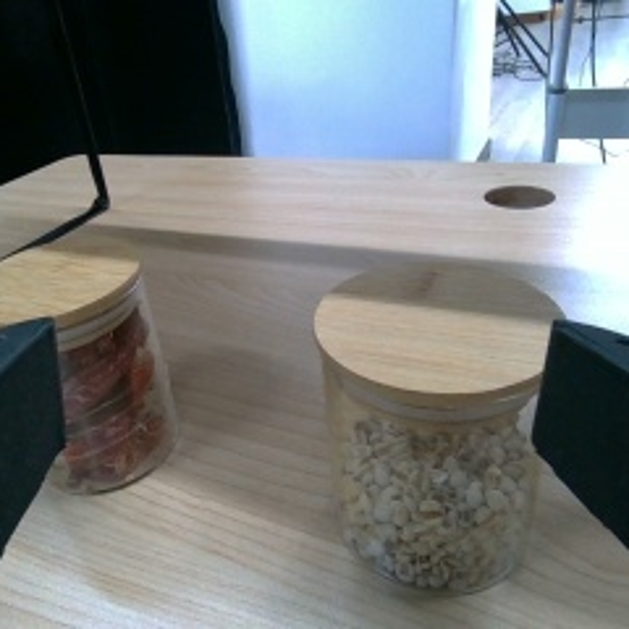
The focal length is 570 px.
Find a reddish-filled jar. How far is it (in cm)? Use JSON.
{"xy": [87, 381], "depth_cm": 20.8}
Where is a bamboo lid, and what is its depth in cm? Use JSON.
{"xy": [436, 334], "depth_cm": 15.3}
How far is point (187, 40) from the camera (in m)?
1.628
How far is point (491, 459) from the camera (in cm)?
14.8
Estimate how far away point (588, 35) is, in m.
1.797
